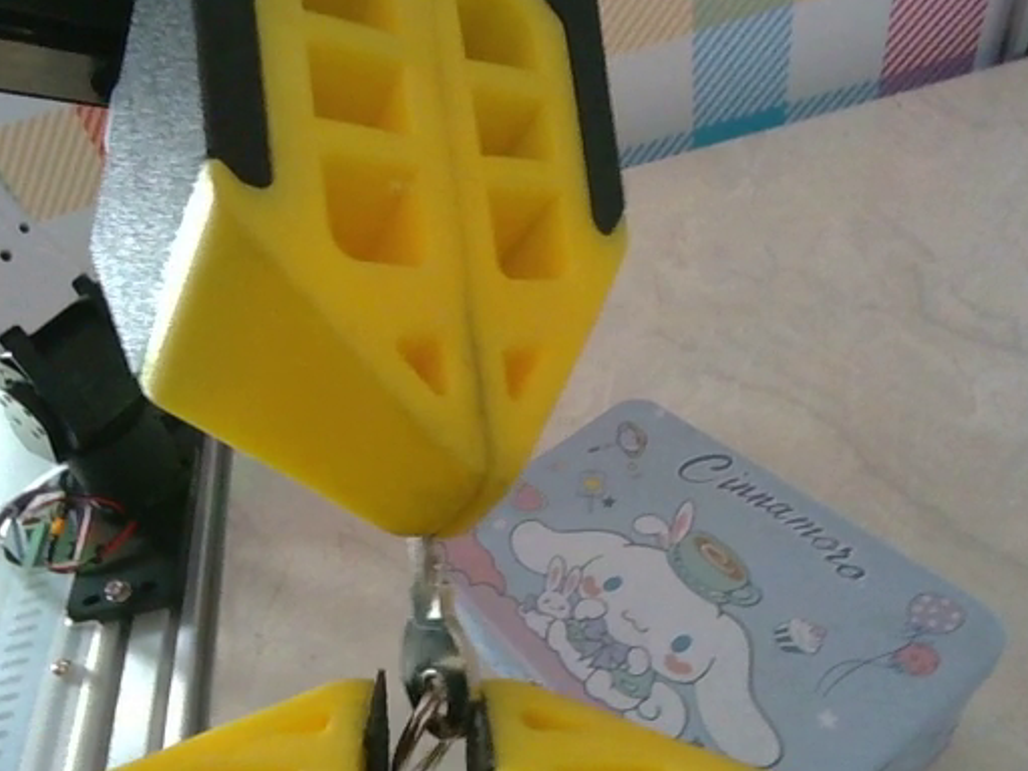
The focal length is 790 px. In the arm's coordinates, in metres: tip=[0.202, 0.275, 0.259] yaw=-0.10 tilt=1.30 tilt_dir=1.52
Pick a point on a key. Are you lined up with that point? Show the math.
Key: pixel (427, 612)
Where the gripper would land if lowered vertically: (425, 721)
Gap right in the image ≈ 0.003 m
Gap up in the image ≈ 0.004 m
Image right, in the arm's axes = (cos(yaw), sin(yaw)) = (cos(-0.10), sin(-0.10)) = (0.995, -0.100)
Image up, in the arm's axes = (-sin(yaw), cos(yaw)) = (0.100, 0.995)
Move = gap right × image right + gap up × image up = 0.003 × (0.995, -0.100) + 0.004 × (0.100, 0.995) = (0.003, 0.004) m
New position = tip + move = (0.202, 0.275) + (0.003, 0.004) = (0.205, 0.279) m
Distance to move = √(0.003² + 0.004²) = 0.005 m
Lined up (within 0.02 m)? 0.005 < 0.02, so yes
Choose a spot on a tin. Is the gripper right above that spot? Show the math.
Tin: pixel (745, 604)
Where the gripper would land if lowered vertically: (425, 721)
Gap right in the image ≈ 0.083 m
Gap up in the image ≈ 0.121 m
Image right, in the arm's axes = (cos(yaw), sin(yaw)) = (cos(-0.10), sin(-0.10)) = (0.995, -0.100)
Image up, in the arm's axes = (-sin(yaw), cos(yaw)) = (0.100, 0.995)
Move = gap right × image right + gap up × image up = 0.083 × (0.995, -0.100) + 0.121 × (0.100, 0.995) = (0.095, 0.112) m
New position = tip + move = (0.202, 0.275) + (0.095, 0.112) = (0.297, 0.387) m
Distance to move = √(0.095² + 0.112²) = 0.147 m
Lined up (within 0.02 m)? 0.147 ≥ 0.02, so no
